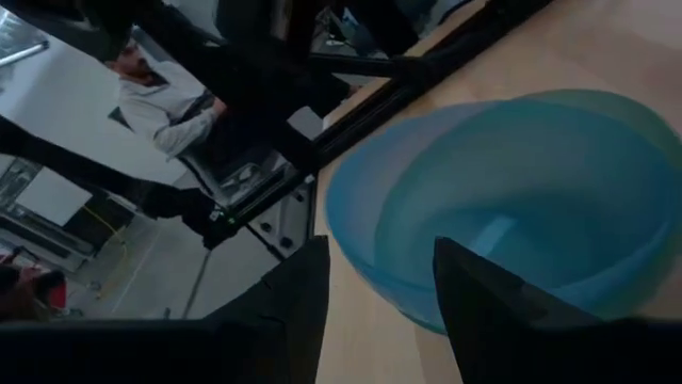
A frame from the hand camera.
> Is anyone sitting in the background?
Yes, a man is sitting in a chair.
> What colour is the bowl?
Translucent blue-green
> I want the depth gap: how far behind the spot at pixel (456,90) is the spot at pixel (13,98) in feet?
10.0
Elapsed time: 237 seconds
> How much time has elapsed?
237 seconds
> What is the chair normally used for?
Sitting on
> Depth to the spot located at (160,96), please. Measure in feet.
5.7
